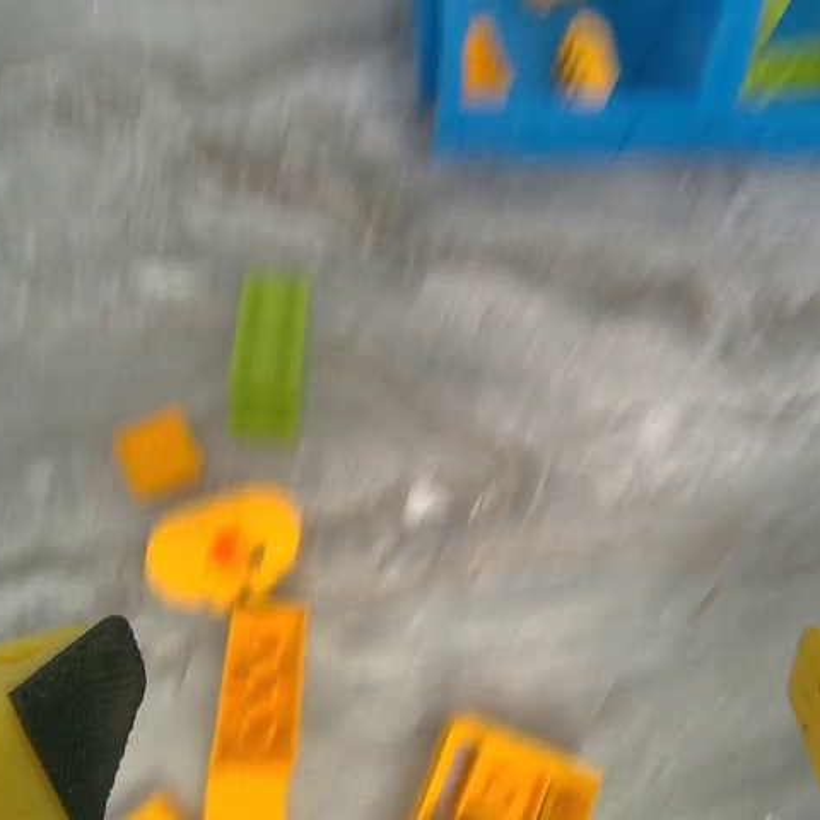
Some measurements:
Relative to the gripper, which way, left or right in the camera view, is the orange brick @ (x=158, y=451)'s sideways misalignment?
[A] right
[B] left
B
Seen from the wrist camera, should the robot steer its gripper left or right to retreat from the long green brick @ (x=267, y=374)?
[A] left
[B] right
B
